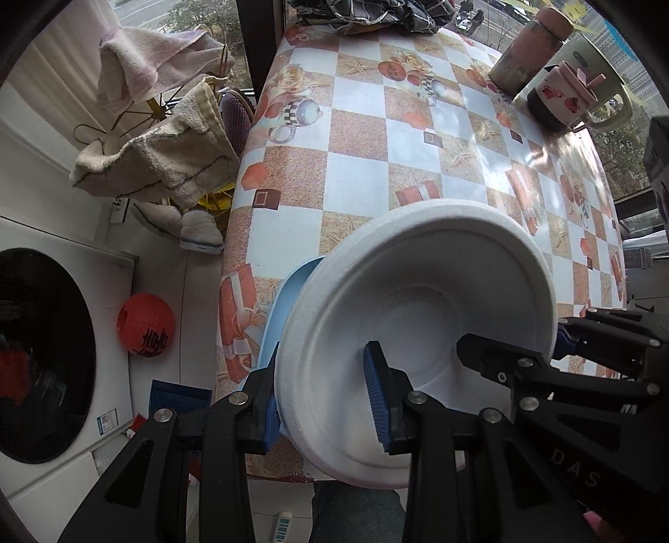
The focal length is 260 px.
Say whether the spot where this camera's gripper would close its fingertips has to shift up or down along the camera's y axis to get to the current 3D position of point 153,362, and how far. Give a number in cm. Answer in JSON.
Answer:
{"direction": "down", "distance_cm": 20.9}

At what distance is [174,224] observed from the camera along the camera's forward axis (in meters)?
0.52

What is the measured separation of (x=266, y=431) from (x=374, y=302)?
74mm

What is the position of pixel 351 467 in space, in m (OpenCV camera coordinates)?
(0.009, 0.076, 0.087)

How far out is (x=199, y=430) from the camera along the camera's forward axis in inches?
2.59

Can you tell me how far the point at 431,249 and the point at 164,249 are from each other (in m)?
0.81

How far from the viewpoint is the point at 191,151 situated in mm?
267

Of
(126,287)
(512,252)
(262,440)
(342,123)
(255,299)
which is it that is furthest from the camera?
(126,287)

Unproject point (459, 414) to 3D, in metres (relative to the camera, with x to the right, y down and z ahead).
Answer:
(0.045, 0.044, 0.071)

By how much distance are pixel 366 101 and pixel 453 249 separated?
0.740 feet

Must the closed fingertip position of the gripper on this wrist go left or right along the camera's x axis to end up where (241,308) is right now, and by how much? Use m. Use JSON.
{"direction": "left", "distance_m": 0.067}

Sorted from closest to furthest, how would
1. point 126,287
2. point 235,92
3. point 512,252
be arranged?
point 512,252 < point 235,92 < point 126,287

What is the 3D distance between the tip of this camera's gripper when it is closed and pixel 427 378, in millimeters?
60

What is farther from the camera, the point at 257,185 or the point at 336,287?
the point at 257,185

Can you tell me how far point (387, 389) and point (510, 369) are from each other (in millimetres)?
58

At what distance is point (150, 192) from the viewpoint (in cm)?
29.7

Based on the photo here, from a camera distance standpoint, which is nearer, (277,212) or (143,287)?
(277,212)

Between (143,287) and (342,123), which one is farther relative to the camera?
(143,287)

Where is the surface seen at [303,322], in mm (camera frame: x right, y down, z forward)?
(-8, 12, 78)

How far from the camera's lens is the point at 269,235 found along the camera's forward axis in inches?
7.90

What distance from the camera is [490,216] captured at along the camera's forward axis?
0.250ft

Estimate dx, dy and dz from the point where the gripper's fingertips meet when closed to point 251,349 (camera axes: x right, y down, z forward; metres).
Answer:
(-0.058, 0.014, 0.053)

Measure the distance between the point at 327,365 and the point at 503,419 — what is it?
0.240ft

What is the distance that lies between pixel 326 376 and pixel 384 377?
2.6cm

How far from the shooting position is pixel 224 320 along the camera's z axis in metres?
0.19

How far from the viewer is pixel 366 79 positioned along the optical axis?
233mm

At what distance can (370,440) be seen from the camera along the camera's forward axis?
0.10 metres
